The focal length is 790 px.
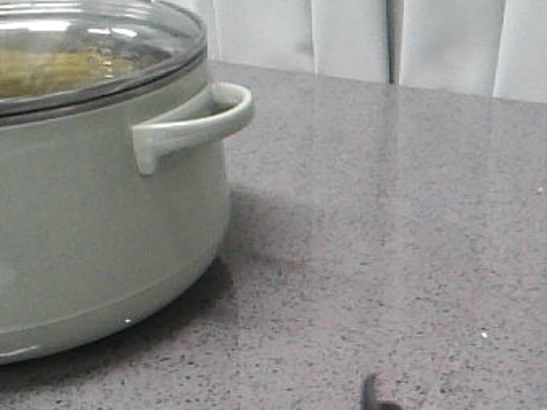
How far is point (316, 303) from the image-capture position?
17.85 inches

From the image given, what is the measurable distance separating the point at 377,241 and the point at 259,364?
0.148 meters

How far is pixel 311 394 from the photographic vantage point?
380 mm

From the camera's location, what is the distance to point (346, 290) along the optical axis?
0.464 meters

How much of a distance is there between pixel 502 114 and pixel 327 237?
0.290 m

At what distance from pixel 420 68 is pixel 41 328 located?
0.529 metres

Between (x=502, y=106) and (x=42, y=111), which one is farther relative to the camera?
(x=502, y=106)

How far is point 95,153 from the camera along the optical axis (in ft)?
1.196

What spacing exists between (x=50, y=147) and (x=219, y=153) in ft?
0.382

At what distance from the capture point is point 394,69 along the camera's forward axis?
82.9 cm

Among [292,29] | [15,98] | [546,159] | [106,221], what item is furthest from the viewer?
[292,29]

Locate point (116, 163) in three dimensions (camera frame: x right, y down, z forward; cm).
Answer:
(-7.1, -1.9, 37.2)

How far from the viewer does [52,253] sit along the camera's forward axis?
372 mm

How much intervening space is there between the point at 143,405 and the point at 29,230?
0.097 m

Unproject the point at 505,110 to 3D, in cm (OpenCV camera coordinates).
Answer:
(21.9, -9.0, 73.8)

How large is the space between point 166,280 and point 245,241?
115 millimetres

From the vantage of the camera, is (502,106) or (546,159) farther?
(502,106)

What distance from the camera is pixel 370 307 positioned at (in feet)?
1.467

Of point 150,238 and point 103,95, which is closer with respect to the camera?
point 103,95

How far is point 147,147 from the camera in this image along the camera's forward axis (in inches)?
14.64

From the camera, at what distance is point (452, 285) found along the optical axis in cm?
46.5

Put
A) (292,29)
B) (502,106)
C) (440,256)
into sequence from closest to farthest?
(440,256) < (502,106) < (292,29)

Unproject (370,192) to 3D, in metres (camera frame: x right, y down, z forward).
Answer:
(0.073, -0.010, 0.588)
